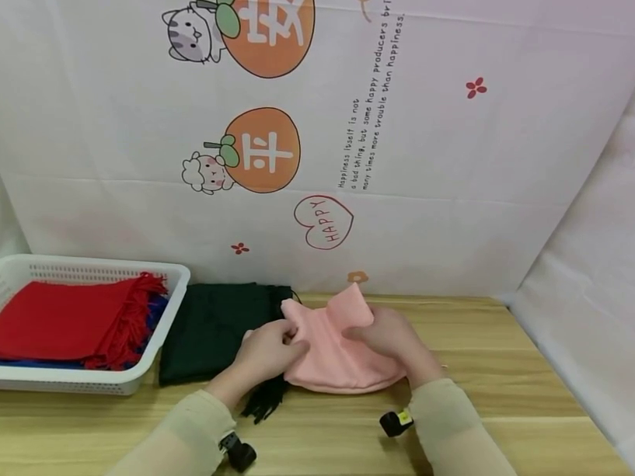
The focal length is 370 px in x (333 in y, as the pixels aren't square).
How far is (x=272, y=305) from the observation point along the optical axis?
733mm

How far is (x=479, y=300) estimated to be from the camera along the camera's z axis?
85.4cm

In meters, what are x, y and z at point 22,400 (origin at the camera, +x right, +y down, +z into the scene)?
(-0.418, 0.256, 0.522)

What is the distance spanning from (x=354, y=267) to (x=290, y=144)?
32.3 centimetres

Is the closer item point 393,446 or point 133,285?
point 393,446

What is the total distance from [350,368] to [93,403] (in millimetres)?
390

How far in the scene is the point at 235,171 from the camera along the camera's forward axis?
609 mm

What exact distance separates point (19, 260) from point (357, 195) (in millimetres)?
629

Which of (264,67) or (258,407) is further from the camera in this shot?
(258,407)

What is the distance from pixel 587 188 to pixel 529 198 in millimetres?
100

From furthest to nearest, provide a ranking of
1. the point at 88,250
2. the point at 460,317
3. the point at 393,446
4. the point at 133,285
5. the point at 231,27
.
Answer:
the point at 460,317, the point at 88,250, the point at 133,285, the point at 393,446, the point at 231,27

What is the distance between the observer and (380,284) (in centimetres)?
81.2

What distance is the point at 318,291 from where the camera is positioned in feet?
2.711

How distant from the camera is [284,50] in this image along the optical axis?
1.637 feet

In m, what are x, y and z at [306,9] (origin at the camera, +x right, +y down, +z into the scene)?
(-0.015, -0.336, 0.472)

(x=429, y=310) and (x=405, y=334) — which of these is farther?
(x=429, y=310)

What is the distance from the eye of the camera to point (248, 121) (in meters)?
0.559

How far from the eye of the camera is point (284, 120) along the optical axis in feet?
1.850

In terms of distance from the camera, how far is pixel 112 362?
1.765 ft

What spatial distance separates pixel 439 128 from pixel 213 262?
50.2cm

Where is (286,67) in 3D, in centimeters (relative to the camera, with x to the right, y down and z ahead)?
(-4.4, -27.0, 51.2)

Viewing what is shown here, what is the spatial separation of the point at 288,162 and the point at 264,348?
0.325m

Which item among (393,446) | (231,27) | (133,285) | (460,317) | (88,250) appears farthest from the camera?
(460,317)
